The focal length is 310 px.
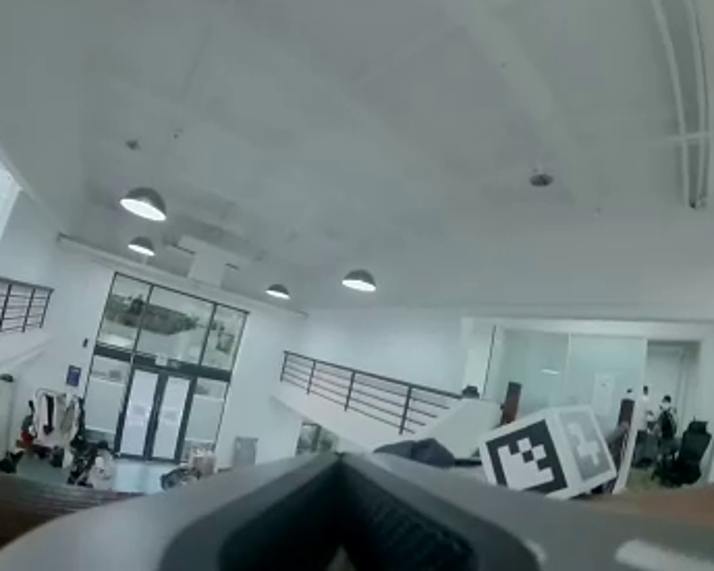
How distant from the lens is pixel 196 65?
92.11 inches

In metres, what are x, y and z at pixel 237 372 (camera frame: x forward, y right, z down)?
(6.925, -2.802, 2.040)

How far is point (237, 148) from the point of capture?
136.59 inches

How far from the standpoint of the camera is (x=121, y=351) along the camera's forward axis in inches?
210.78

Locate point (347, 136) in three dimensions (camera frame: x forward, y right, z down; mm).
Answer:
(3058, -85, -1520)

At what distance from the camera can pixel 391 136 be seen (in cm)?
294.3

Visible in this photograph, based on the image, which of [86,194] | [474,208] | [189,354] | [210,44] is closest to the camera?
[210,44]

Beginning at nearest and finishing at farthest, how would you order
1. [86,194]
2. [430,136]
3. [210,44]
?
[210,44] → [430,136] → [86,194]

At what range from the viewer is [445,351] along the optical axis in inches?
182.56

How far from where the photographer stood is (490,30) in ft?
5.549

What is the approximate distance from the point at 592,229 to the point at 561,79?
1905mm

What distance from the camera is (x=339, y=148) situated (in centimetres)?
325.7

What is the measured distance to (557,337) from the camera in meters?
4.562

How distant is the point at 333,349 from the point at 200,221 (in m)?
3.561

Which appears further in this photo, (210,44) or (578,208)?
(578,208)

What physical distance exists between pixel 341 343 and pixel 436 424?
3779 mm

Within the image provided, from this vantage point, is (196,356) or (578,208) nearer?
(578,208)

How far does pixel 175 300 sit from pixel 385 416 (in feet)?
16.250

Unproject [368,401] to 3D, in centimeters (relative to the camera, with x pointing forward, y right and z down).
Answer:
(523.1, 20.8, 201.3)

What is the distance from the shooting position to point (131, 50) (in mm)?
2117

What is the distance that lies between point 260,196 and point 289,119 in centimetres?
168.6

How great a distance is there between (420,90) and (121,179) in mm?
4500

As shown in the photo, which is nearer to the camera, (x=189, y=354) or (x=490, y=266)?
(x=490, y=266)
